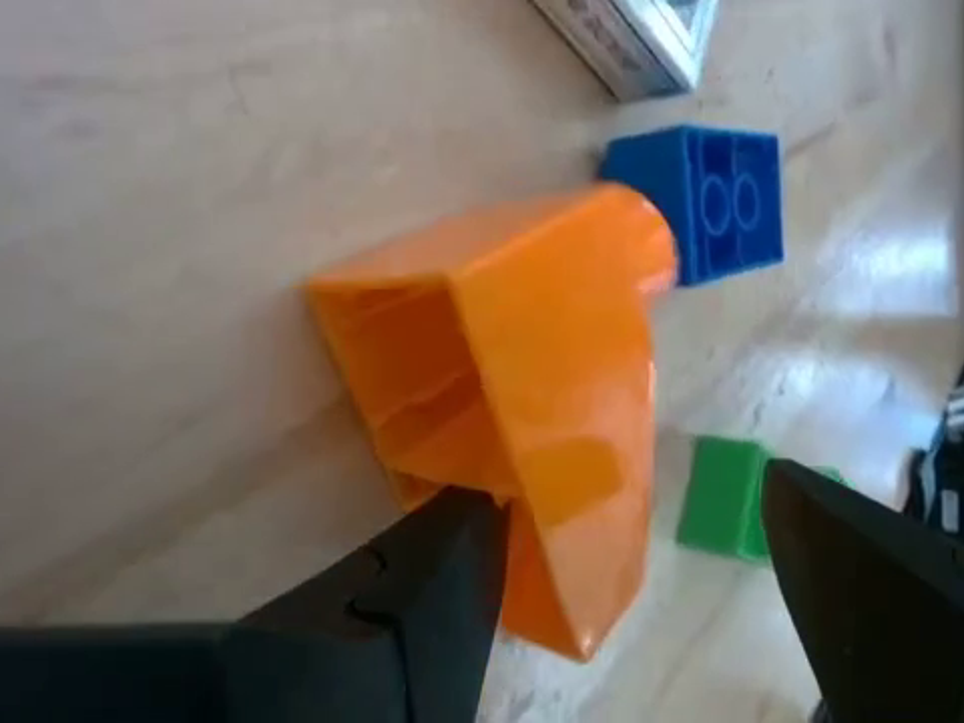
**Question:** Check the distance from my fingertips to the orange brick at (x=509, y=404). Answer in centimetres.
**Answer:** Approx. 3.4 centimetres.

